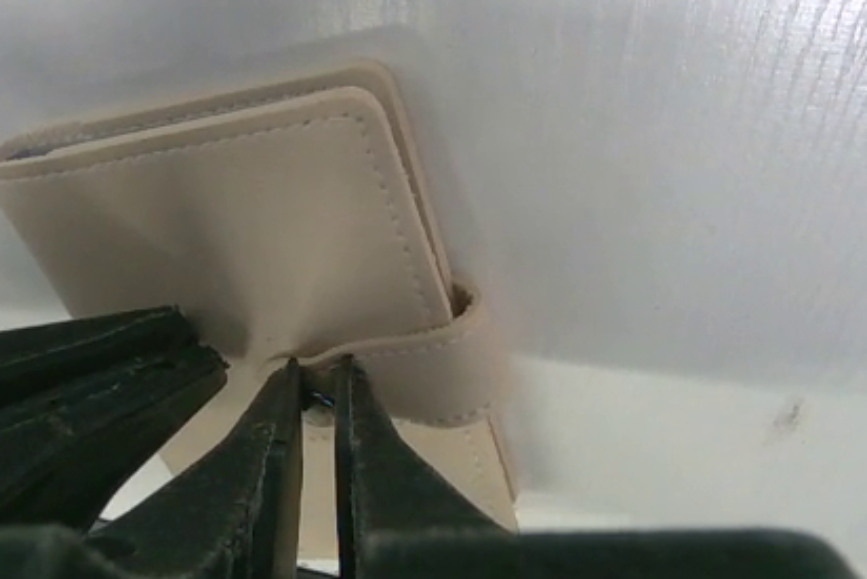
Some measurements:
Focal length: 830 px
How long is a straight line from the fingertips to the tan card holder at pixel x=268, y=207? 1.5 inches.
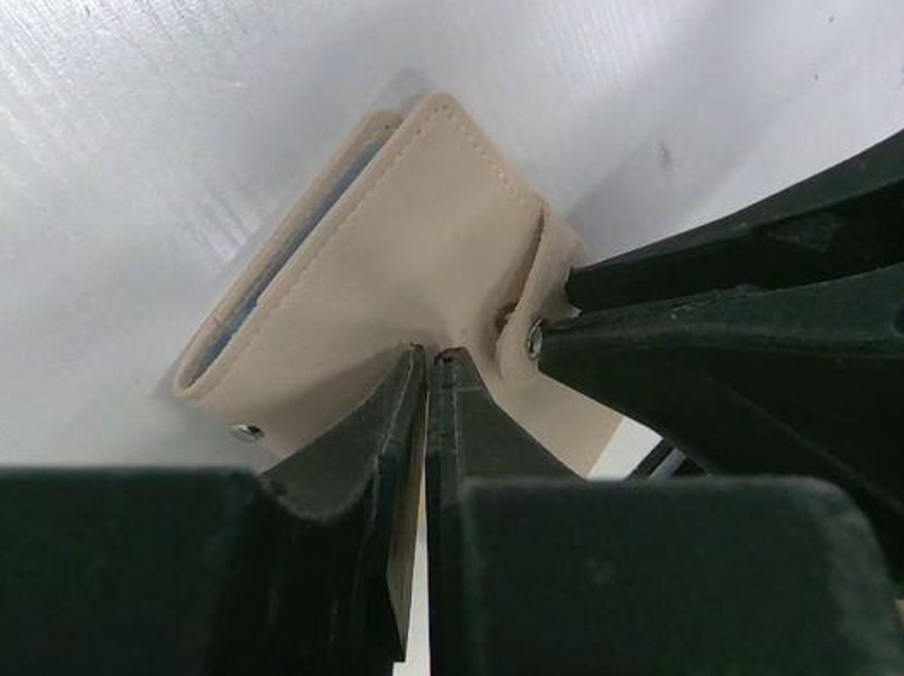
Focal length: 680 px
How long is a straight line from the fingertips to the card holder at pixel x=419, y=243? 1.1 inches.
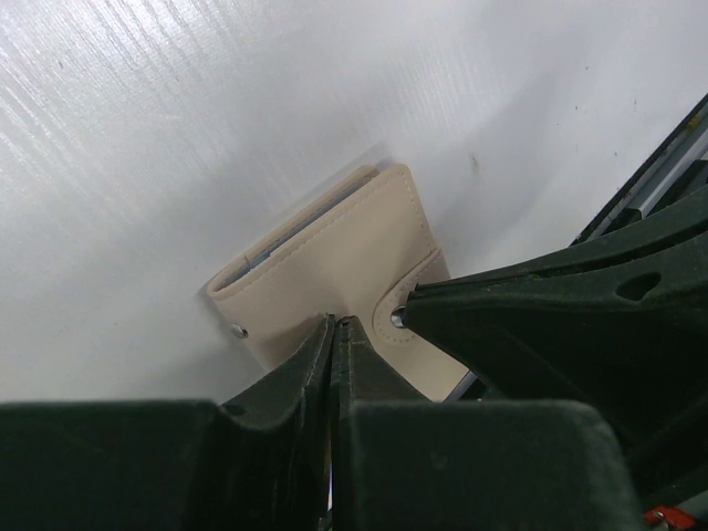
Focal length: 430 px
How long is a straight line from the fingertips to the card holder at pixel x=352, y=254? 1.0 inches.
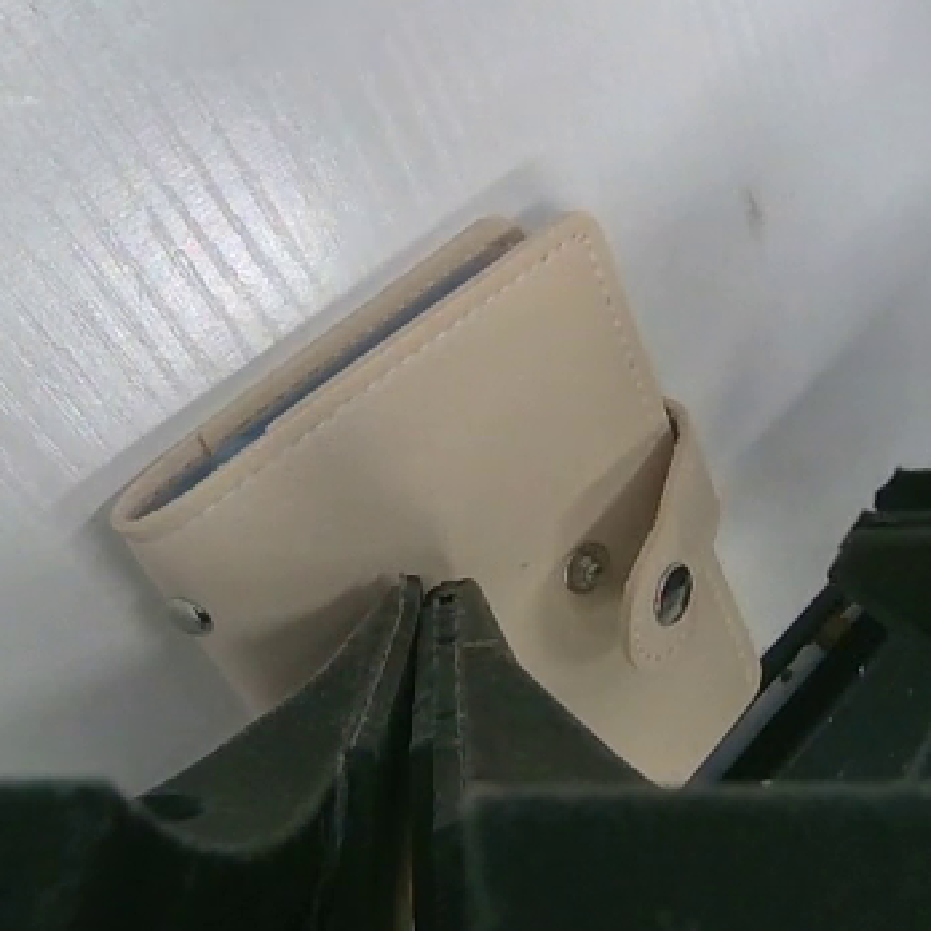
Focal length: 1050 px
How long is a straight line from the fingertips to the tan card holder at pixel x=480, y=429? 1.0 inches.
